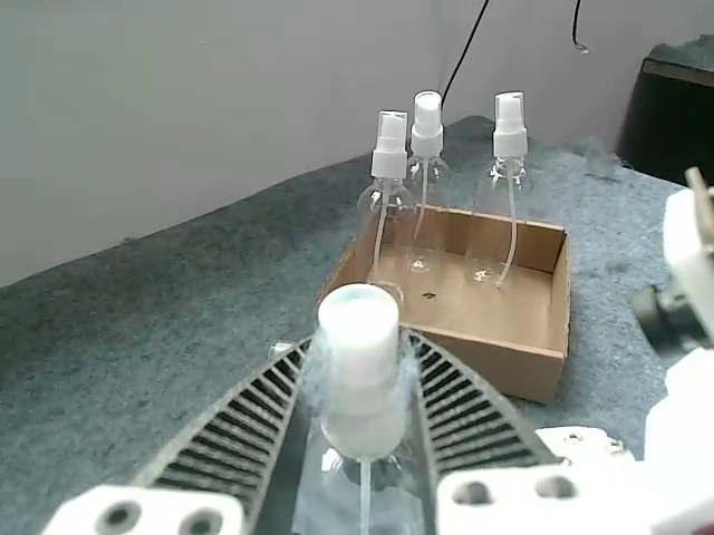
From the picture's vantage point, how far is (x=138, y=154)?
0.438 m

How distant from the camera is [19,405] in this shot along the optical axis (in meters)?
0.314

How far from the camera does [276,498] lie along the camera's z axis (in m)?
0.087

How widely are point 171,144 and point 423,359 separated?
1.325ft

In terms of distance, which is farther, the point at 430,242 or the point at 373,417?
the point at 430,242

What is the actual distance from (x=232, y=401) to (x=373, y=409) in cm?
3.1

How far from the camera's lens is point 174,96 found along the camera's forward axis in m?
0.437

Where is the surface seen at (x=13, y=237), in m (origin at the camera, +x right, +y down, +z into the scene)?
(-0.272, -0.022, 0.400)

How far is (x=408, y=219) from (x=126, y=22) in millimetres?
266

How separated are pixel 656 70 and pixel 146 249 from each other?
1.000 meters

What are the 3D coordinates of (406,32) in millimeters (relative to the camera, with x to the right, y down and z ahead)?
(58, -268, 582)

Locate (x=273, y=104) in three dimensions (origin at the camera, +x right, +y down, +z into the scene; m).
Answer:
(-0.083, -0.162, 0.507)

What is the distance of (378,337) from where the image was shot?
113mm

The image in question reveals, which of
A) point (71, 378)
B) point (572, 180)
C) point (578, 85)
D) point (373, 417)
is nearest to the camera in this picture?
point (373, 417)

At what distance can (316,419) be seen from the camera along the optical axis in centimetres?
11.6

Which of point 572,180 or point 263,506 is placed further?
point 572,180

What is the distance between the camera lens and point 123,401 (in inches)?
12.44

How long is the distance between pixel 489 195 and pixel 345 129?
261mm

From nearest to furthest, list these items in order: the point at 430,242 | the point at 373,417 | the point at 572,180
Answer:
1. the point at 373,417
2. the point at 430,242
3. the point at 572,180

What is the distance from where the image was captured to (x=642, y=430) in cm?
29.7

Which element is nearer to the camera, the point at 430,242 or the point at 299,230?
the point at 430,242

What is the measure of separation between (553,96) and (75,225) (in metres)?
0.744

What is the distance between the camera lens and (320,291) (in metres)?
0.404
